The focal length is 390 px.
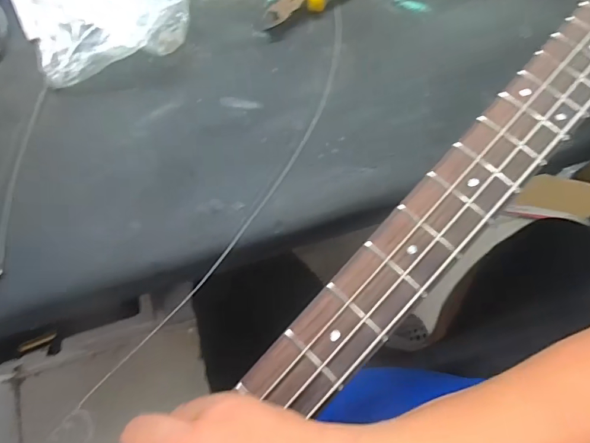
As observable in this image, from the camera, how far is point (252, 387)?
0.230 metres

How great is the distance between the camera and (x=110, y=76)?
35.1 cm

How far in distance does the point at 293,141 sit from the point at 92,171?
6.83 inches

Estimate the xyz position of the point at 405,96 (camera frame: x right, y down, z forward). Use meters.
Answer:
(0.098, -0.113, 0.356)

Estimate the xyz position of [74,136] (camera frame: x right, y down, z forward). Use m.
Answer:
(-0.193, -0.075, 0.329)

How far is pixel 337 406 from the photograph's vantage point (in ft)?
1.034

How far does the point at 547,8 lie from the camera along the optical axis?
377 mm

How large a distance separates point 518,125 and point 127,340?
2.486 ft

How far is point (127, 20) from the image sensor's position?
36.6 cm

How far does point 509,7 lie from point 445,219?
0.260 m

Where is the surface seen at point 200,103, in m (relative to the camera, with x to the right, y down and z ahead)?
(-0.085, -0.107, 0.346)

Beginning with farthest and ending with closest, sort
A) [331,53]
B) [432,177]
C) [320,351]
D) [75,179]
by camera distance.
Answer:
1. [331,53]
2. [75,179]
3. [432,177]
4. [320,351]

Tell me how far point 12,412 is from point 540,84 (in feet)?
3.742

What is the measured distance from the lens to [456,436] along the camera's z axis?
0.633ft

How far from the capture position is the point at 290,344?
9.34 inches

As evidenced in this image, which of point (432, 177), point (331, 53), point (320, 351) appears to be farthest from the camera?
point (331, 53)

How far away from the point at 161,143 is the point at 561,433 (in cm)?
31.5

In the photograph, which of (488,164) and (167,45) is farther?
(167,45)

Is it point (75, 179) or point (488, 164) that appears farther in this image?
point (75, 179)

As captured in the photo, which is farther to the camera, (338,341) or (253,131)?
(253,131)

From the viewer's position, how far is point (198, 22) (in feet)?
1.227

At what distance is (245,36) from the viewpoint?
0.369 metres

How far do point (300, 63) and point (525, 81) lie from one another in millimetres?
182
